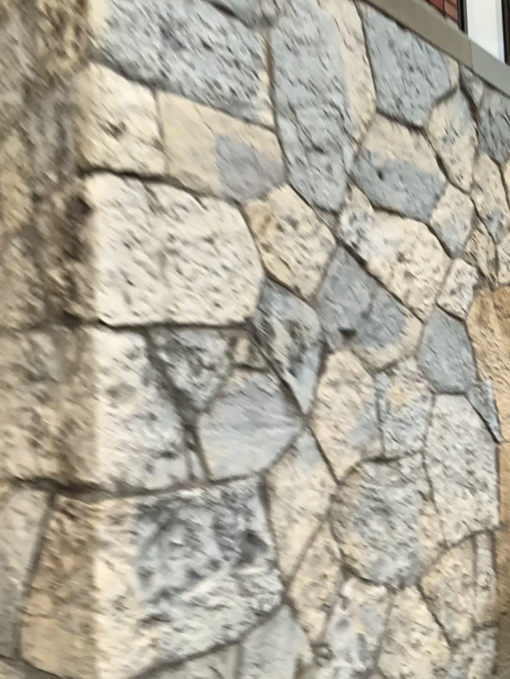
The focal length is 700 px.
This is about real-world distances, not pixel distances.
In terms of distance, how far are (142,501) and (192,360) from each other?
1.20 feet

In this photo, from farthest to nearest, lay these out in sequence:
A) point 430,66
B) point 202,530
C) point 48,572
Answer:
point 430,66, point 202,530, point 48,572

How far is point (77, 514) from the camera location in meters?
1.59

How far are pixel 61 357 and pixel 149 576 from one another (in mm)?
548

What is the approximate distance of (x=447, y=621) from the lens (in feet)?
8.29

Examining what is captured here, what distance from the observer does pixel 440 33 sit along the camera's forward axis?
2878mm

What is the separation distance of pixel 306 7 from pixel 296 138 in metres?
0.44

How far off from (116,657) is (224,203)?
1.14 m

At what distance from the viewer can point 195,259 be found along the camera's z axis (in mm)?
1794

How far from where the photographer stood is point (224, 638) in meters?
1.78

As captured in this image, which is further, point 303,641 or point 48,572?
point 303,641

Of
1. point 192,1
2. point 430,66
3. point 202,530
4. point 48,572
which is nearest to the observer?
point 48,572

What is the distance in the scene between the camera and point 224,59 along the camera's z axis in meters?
1.95

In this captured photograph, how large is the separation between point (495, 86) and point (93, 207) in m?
2.29

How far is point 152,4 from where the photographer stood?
1.79m

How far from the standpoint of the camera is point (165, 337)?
5.67 ft

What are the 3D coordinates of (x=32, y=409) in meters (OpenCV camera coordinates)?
(-0.55, 0.17, 1.74)

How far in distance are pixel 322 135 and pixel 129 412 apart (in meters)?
1.14

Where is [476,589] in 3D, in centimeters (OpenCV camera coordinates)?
(86, 97, 269)

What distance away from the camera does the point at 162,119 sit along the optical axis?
69.5 inches

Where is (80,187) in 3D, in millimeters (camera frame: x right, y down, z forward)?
(-404, -353, 1639)

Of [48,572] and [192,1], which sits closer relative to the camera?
[48,572]
